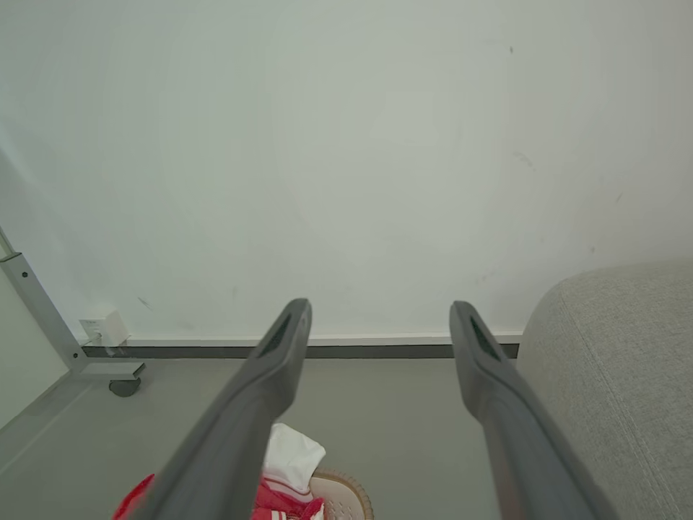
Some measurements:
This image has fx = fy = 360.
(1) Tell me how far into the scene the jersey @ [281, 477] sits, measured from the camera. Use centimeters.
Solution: 43.7
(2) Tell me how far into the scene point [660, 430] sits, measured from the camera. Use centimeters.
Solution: 20.6
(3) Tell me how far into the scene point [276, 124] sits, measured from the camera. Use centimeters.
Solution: 65.7
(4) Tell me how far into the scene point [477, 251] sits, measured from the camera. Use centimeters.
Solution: 65.5
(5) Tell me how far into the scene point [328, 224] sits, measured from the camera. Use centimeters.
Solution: 71.2
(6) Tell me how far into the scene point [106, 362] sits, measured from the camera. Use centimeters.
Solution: 89.8
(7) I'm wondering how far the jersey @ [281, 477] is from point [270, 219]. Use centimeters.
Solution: 47.4
